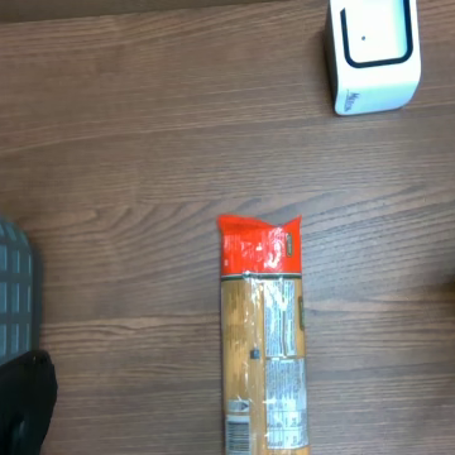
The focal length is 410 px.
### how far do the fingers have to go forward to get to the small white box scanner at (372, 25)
405 mm.

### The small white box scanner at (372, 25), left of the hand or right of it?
Right.

